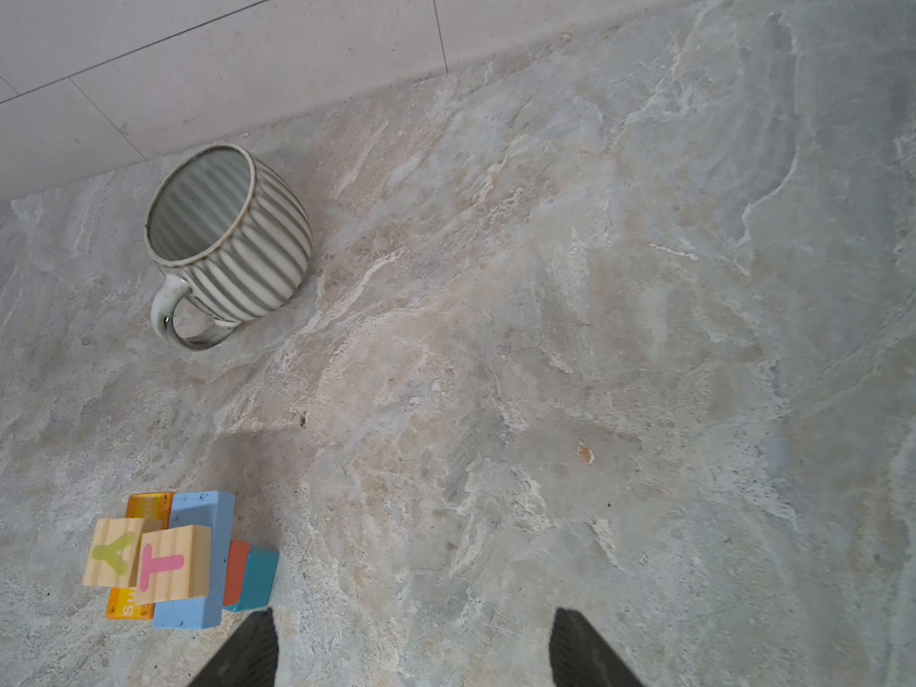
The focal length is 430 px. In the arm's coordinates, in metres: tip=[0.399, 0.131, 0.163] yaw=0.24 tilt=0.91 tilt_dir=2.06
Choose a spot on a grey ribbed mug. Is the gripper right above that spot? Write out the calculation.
Grey ribbed mug: at (209, 221)
Where the gripper would land: (491, 608)
Offset right in the picture ≈ -0.174 m
Offset up in the picture ≈ 0.234 m
Picture right, in the arm's axes = (cos(yaw), sin(yaw)) = (cos(0.24), sin(0.24)) = (0.971, 0.238)
Picture up, in the arm's axes = (-sin(yaw), cos(yaw)) = (-0.238, 0.971)
Move = offset right × picture right + offset up × picture up = -0.174 × (0.971, 0.238) + 0.234 × (-0.238, 0.971) = (-0.225, 0.186) m
New position = tip + move = (0.399, 0.131) + (-0.225, 0.186) = (0.174, 0.317) m
Length of the move = √((-0.225)² + 0.186²) = 0.292 m
Lined up (within 0.02 m)? 0.292 ≥ 0.02, so no
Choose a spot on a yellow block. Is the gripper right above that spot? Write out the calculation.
Yellow block: at (145, 505)
Where the gripper would land: (491, 608)
Offset right in the picture ≈ -0.173 m
Offset up in the picture ≈ 0.047 m
Picture right, in the arm's axes = (cos(yaw), sin(yaw)) = (cos(0.24), sin(0.24)) = (0.971, 0.238)
Picture up, in the arm's axes = (-sin(yaw), cos(yaw)) = (-0.238, 0.971)
Move = offset right × picture right + offset up × picture up = -0.173 × (0.971, 0.238) + 0.047 × (-0.238, 0.971) = (-0.179, 0.004) m
New position = tip + move = (0.399, 0.131) + (-0.179, 0.004) = (0.220, 0.135) m
Length of the move = √((-0.179)² + 0.004²) = 0.179 m
Lined up (within 0.02 m)? 0.179 ≥ 0.02, so no
